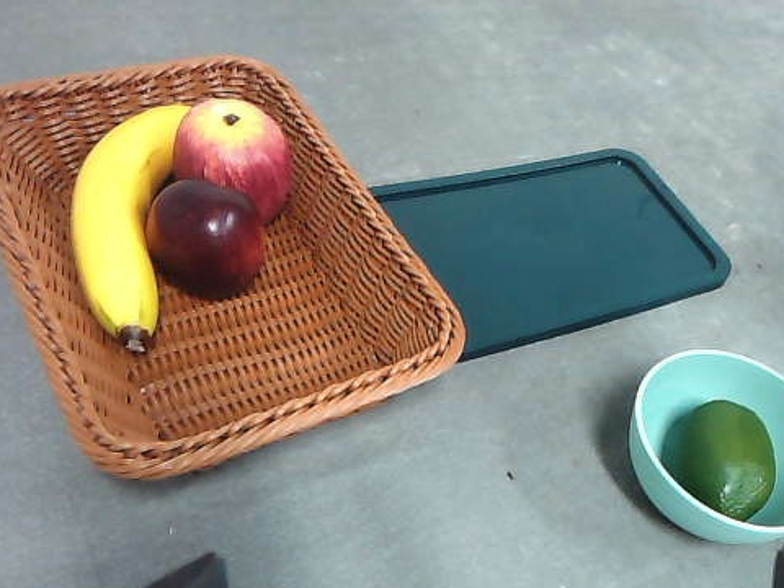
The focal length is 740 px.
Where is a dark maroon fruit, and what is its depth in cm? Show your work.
Position in the image: (206, 236)
Endpoints: (187, 290), (222, 186)
Size in pixels = sqrt((222 - 187)**2 + (290 - 186)**2) = 110 px
True size ~ 6.3 cm
Depth = focal length * true size / size in pixels = 740 * 6.3 / 110 = 42.4 cm
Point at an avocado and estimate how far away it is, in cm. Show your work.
Position in the image: (721, 458)
Endpoints: (684, 436), (775, 481)
Size in pixels = sqrt((775 - 684)**2 + (481 - 436)**2) = 102 px
True size ~ 5.5 cm
Depth = focal length * true size / size in pixels = 740 * 5.5 / 102 = 39.9 cm
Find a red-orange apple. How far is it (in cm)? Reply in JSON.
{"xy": [232, 149], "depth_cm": 43.0}
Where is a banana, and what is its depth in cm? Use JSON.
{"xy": [113, 213], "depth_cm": 41.1}
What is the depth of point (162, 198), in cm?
40.7
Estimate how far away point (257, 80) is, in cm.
49.5
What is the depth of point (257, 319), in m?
0.442
